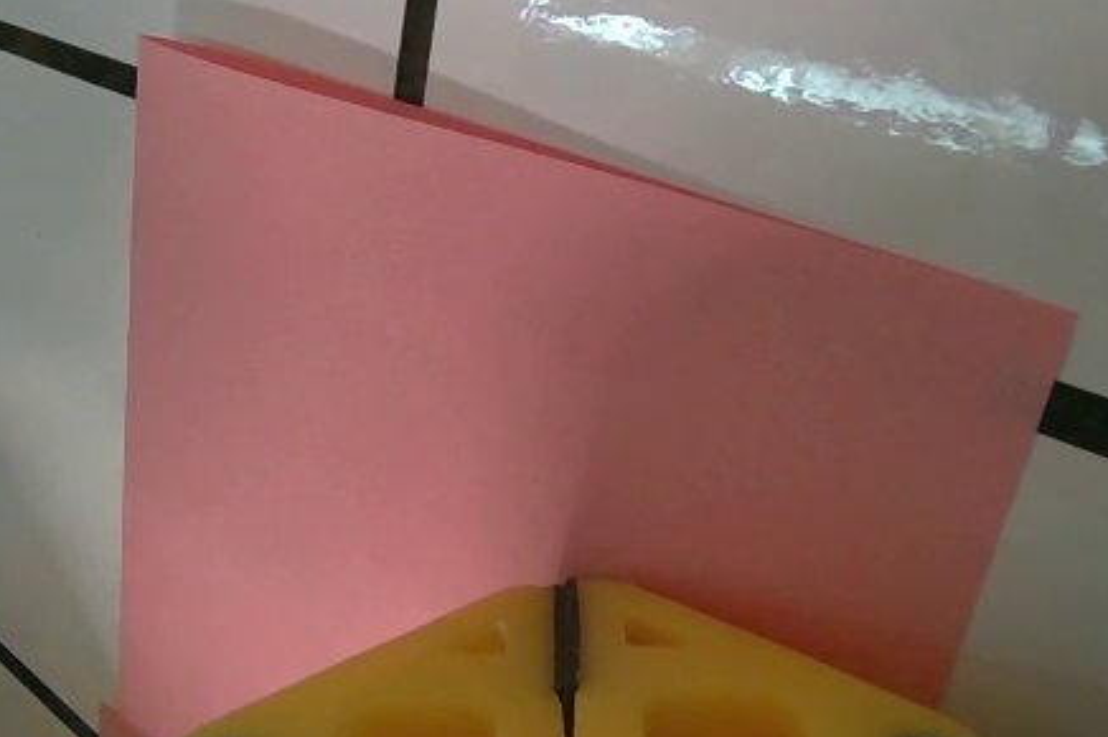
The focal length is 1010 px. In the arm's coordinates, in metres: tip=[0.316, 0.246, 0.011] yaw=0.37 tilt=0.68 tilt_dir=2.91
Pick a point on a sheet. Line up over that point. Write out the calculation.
Sheet: at (552, 334)
Spot straight below the gripper: (582, 632)
Offset right in the image ≈ 0.000 m
Offset up in the image ≈ 0.029 m
Image right, in the arm's axes = (cos(yaw), sin(yaw)) = (cos(0.37), sin(0.37)) = (0.932, 0.362)
Image up, in the arm's axes = (-sin(yaw), cos(yaw)) = (-0.362, 0.932)
Move = offset right × image right + offset up × image up = 0.000 × (0.932, 0.362) + 0.029 × (-0.362, 0.932) = (-0.010, 0.027) m
Goal = tip + move = (0.316, 0.246) + (-0.010, 0.027) = (0.306, 0.273) m
Length of the move = √((-0.010)² + 0.027²) = 0.029 m
Lined up before the move (within 0.02 m)? 0.029 ≥ 0.02, so no
